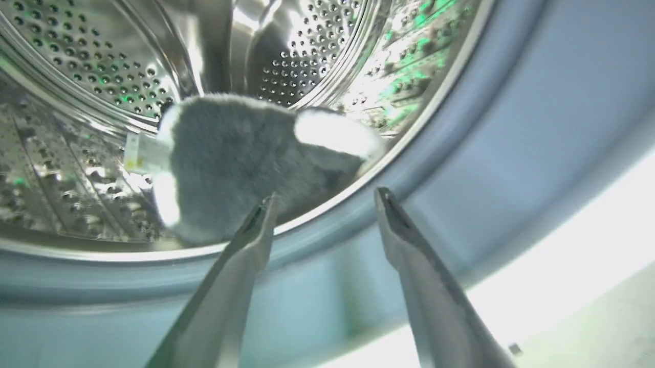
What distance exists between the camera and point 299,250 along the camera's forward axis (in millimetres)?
148

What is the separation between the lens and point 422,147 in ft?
0.49

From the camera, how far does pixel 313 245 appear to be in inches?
5.86

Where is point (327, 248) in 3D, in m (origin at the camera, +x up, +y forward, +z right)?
(-0.042, 0.146, 0.001)

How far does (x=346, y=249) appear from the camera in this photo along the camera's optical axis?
14.3 centimetres

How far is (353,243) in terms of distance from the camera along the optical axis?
0.14 meters

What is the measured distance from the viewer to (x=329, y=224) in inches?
6.02

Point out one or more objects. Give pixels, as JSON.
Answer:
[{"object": "drum", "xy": [77, 62]}, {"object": "plush laundry", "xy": [245, 163]}, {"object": "washing machine", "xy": [511, 127]}]

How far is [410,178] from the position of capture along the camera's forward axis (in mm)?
147

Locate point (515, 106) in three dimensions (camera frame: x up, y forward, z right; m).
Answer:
(0.033, 0.111, 0.088)

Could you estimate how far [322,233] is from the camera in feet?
0.49
